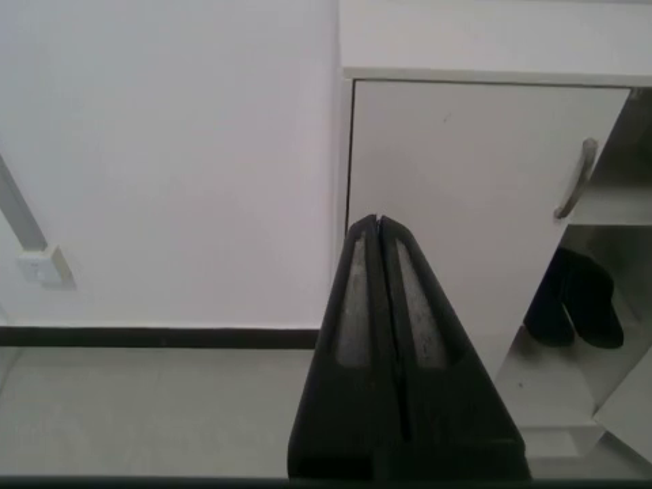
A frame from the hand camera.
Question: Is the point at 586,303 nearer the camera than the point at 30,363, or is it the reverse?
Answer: the point at 586,303

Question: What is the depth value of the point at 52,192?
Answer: 35.5 inches

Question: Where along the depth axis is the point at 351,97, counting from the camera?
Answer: 16.7 inches

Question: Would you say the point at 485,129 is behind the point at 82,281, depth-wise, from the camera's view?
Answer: no

